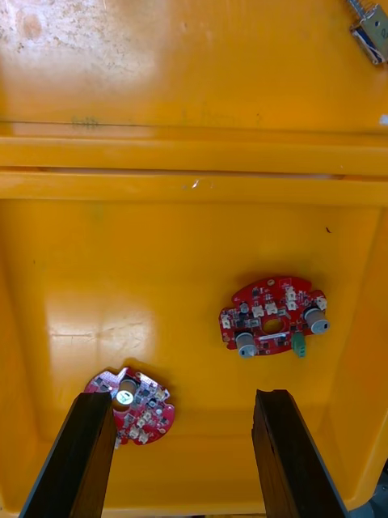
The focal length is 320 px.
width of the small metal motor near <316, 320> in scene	16 mm
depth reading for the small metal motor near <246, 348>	266 mm
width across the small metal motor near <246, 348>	15 mm
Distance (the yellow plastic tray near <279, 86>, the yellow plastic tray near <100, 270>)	189 mm
